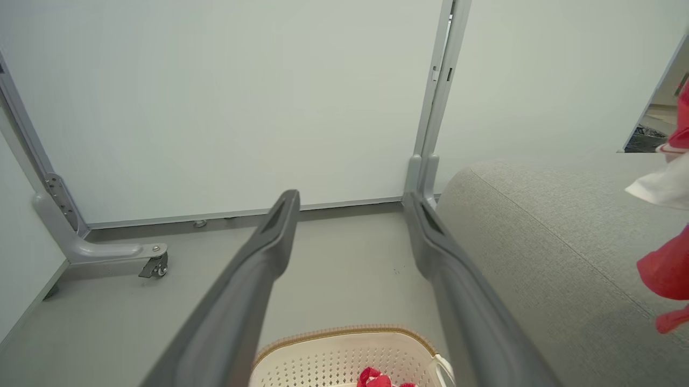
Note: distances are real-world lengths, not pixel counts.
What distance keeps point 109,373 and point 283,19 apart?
793mm

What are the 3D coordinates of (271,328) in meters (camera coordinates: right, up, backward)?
(-0.162, -0.312, -0.568)

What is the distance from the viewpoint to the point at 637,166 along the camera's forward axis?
1.760 feet

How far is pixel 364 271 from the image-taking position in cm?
71.9

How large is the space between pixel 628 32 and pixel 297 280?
1279 mm

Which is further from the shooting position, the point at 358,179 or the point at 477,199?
the point at 358,179

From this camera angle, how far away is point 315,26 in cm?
59.3

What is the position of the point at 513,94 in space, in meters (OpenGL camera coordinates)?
(0.522, 0.285, -0.812)

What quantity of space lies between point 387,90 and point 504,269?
50.8cm

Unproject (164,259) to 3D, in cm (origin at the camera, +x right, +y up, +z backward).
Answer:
(-45.6, -18.7, -65.5)

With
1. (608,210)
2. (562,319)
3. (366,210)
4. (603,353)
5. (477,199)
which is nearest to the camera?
(603,353)

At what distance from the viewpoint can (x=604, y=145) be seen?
1.035 m

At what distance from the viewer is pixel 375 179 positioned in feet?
2.784

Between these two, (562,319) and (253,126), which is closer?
(562,319)

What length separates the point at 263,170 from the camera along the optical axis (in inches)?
29.01

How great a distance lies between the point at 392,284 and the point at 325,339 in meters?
0.308

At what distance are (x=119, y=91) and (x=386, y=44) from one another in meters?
0.622

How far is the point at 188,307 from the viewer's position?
0.593m

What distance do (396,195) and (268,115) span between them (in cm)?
48.6

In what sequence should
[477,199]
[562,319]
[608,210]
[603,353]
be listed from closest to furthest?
1. [603,353]
2. [562,319]
3. [608,210]
4. [477,199]

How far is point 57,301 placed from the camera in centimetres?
57.1

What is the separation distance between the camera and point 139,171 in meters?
0.652

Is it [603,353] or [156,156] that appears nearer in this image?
[603,353]
